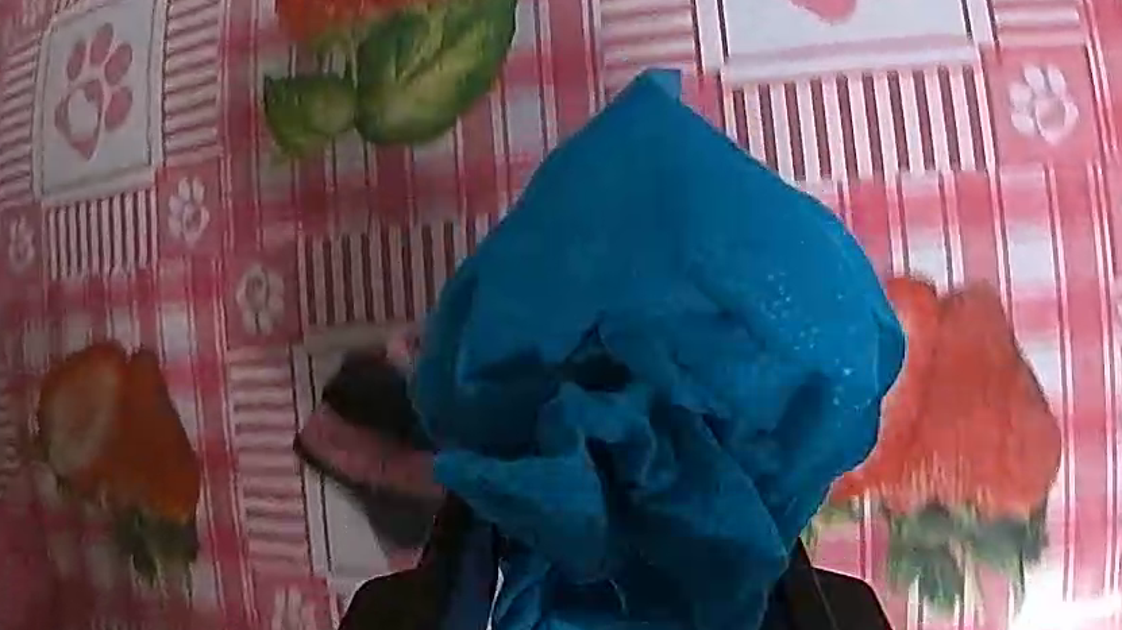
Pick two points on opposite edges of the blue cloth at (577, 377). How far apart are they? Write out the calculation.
True size ≈ 6.0 cm
Edge pixels: (426, 326), (845, 469)
Apparent size = √((845 - 426)² + (469 - 326)²) = 443 px
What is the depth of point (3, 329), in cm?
25.7
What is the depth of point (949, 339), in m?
0.184
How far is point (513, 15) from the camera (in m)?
0.209
